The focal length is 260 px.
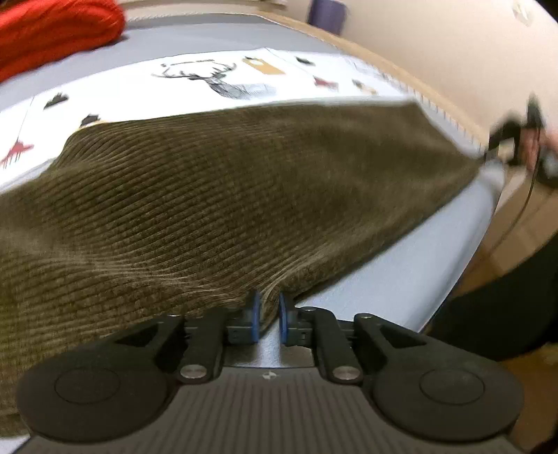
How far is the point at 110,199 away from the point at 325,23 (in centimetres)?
153.6

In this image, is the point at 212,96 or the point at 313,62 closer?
the point at 212,96

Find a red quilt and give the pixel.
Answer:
(52, 31)

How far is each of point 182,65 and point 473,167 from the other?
63.0 centimetres

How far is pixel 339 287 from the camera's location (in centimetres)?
17.9

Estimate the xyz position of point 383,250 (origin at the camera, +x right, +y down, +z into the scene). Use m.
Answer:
(0.096, 0.014, 0.209)

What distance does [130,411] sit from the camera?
4.1 cm

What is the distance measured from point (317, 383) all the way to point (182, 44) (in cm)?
78.1

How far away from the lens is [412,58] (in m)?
0.949

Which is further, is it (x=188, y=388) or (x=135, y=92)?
(x=135, y=92)

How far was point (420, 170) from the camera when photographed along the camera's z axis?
302 mm

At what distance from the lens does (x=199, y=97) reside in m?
0.349

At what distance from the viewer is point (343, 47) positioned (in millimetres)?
838

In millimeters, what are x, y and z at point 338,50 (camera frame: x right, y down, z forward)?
(256, -701, 788)

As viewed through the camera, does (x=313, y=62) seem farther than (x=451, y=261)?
Yes

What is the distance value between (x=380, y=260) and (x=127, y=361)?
0.646ft

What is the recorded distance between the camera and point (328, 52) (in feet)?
2.334

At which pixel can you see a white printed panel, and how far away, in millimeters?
(209, 80), 395 millimeters

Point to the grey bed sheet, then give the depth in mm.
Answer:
(418,258), 219 mm

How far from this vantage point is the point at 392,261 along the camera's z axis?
0.685 feet
